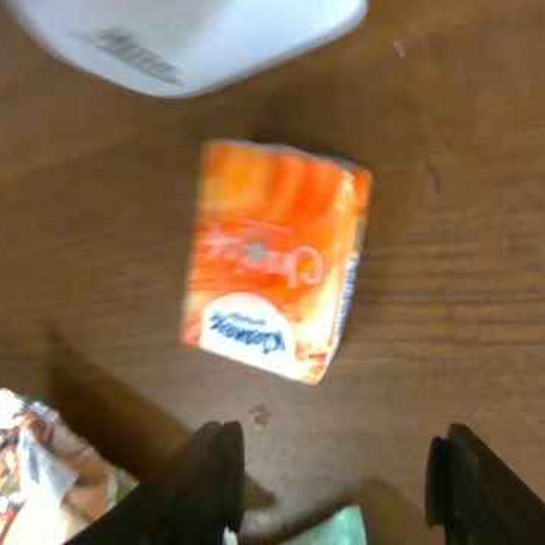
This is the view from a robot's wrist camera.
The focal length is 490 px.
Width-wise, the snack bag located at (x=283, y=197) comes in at 2.2 in.
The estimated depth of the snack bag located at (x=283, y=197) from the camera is 6.1 in.
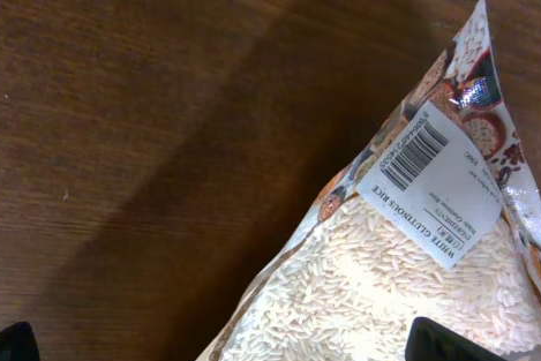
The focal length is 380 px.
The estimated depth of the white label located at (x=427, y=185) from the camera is 5.1 in.
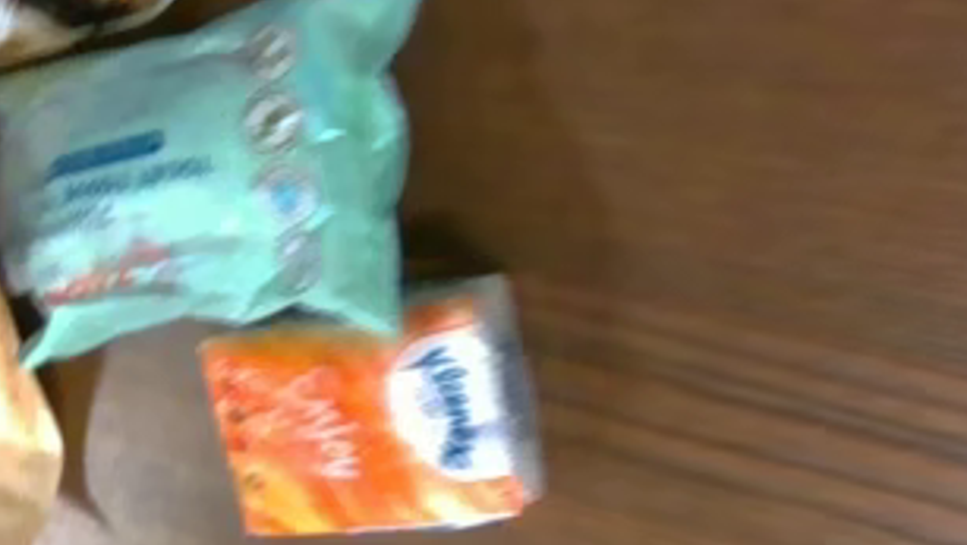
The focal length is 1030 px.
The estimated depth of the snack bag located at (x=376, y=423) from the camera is 9.2 in.
